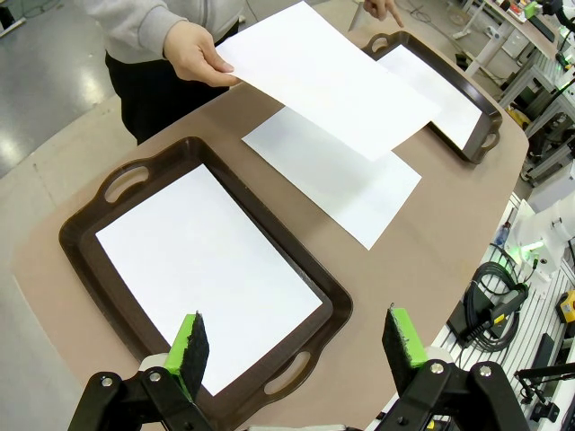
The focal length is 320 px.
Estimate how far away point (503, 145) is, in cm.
73.3
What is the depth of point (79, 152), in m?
1.416
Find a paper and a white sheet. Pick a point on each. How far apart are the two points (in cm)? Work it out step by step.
Paper: pixel (186, 250), depth ≈ 46.4 cm
White sheet: pixel (360, 192), depth ≈ 57.1 cm
Offset in the image plane ≈ 29.7 cm
Depth offset = 57.1 − 46.4 = 10.7 cm
Total distance = √(offset in the image plane² + depth offset²) = √(29.7² + 10.7²) = 31.6 cm
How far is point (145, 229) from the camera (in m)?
0.463
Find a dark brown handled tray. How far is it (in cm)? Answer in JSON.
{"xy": [226, 409], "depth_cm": 39.1}
